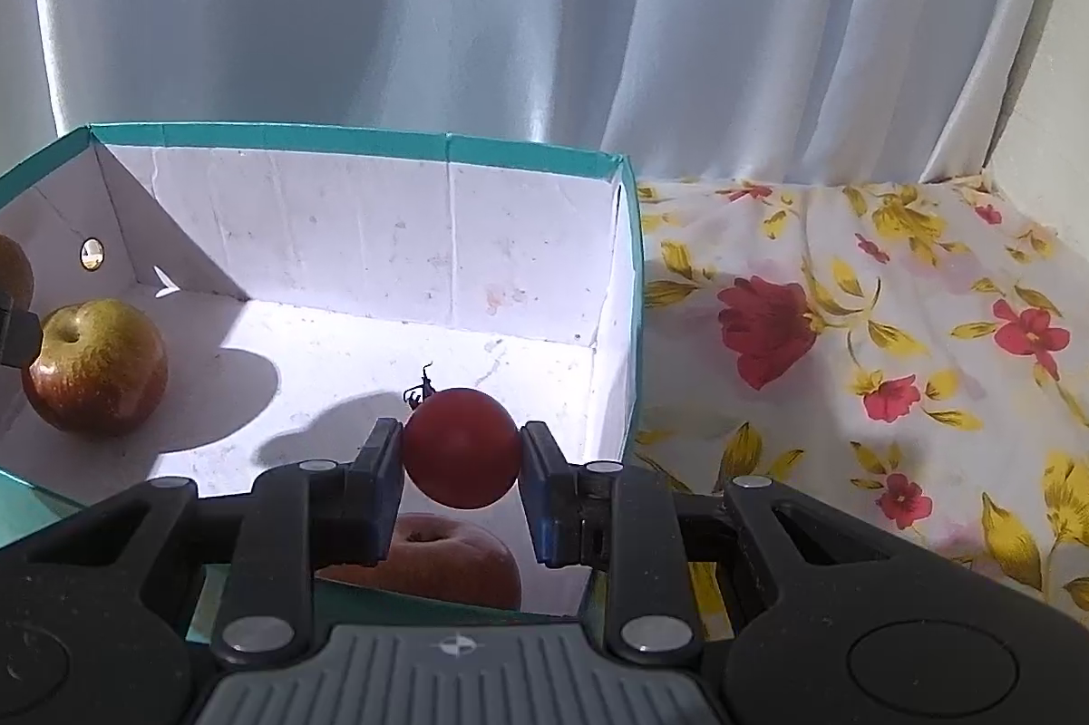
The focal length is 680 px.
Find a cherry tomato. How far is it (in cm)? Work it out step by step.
Location: (461, 441)
Endpoints: (461, 388), (461, 508)
Size in pixels = 508 − 388 = 120 px
Real size ≈ 2.5 cm
Distance from the camera = focal length × real size ÷ size in pixels = 680 × 2.5 ÷ 120 = 14.2 cm
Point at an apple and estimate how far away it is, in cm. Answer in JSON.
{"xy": [98, 372], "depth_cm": 25.8}
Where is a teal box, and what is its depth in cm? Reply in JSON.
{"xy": [300, 265], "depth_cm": 34.8}
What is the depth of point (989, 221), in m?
0.435
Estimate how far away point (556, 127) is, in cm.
41.7
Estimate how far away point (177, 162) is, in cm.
32.6
